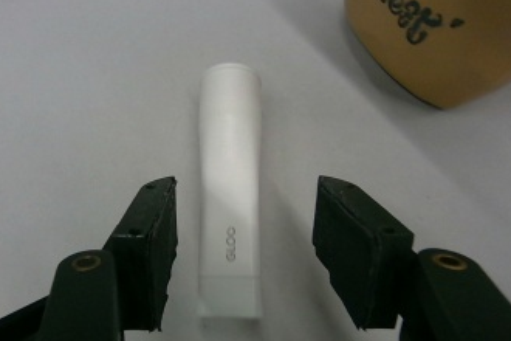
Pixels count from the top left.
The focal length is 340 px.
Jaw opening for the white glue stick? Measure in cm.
2.0
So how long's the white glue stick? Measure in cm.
9.7
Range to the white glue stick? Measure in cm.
13.2
